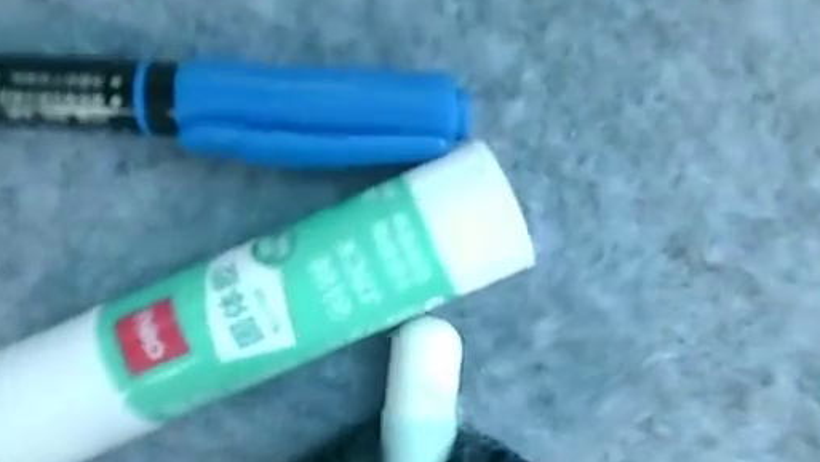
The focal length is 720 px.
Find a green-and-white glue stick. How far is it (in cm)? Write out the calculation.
Pixel: (437, 232)
Opposite edges: (216, 258), (268, 378)
Apparent size = sqrt((268 - 216)^2 + (378 - 258)^2) = 131 px
Physical size: about 1.8 cm
Depth = focal length * physical size / apparent size = 720 * 1.8 / 131 = 9.9 cm
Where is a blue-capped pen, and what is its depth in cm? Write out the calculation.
Pixel: (267, 115)
Opposite edges: (188, 148), (193, 59)
Apparent size = sqrt((193 - 188)^2 + (148 - 59)^2) = 89 px
Physical size: about 1.2 cm
Depth = focal length * physical size / apparent size = 720 * 1.2 / 89 = 9.7 cm
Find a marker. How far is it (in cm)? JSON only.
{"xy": [422, 384], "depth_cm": 11.2}
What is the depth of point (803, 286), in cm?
11.7
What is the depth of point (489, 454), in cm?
11.4
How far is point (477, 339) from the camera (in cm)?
11.7
